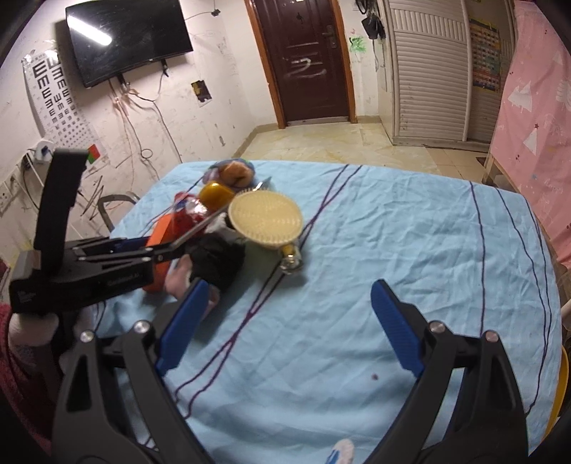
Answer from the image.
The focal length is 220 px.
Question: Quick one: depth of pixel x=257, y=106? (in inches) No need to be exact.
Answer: 90 in

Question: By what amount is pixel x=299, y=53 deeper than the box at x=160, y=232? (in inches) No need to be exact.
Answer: 62 in

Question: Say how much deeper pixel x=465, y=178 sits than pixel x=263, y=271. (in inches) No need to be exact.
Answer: 42 in

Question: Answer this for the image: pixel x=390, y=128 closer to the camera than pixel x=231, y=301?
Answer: No

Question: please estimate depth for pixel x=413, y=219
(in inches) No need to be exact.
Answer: 7 in

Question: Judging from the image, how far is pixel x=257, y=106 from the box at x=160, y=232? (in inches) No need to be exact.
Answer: 99 in

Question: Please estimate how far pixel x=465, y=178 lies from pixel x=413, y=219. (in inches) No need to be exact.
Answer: 65 in

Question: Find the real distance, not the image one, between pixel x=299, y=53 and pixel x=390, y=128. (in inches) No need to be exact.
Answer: 49 in

